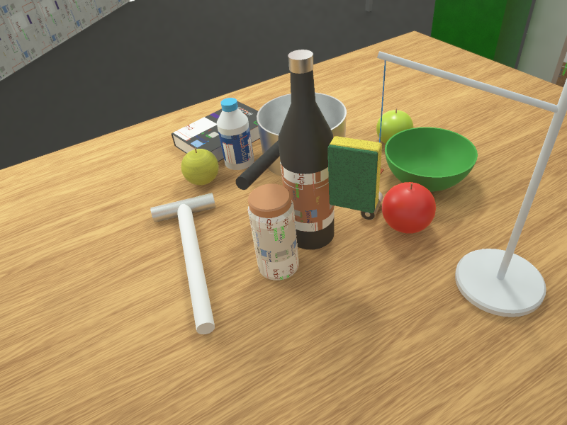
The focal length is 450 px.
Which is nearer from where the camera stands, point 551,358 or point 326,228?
point 551,358

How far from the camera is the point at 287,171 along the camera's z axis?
0.625 m

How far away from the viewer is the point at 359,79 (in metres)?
1.140

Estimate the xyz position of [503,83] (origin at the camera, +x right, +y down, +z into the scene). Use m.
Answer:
(0.522, -0.307, 1.063)

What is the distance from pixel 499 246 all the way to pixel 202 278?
17.75 inches

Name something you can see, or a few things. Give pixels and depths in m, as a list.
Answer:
- bottle (306, 156): 0.593 m
- jar (273, 231): 0.596 m
- hammer (191, 253): 0.691 m

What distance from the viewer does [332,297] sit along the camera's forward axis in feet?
2.092

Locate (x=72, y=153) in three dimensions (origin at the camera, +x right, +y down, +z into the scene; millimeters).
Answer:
(-466, -131, 990)

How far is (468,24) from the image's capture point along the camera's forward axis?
7.417ft

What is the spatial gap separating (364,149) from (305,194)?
12.0cm

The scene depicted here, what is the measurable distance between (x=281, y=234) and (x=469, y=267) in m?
0.276

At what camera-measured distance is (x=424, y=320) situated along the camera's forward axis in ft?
1.959

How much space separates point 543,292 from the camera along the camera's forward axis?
0.598 m

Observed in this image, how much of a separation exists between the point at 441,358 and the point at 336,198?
24.3cm

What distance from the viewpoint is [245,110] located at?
1.002m

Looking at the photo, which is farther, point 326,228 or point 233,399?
point 326,228

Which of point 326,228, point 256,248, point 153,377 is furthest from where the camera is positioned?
point 326,228

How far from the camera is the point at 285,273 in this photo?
2.150 feet
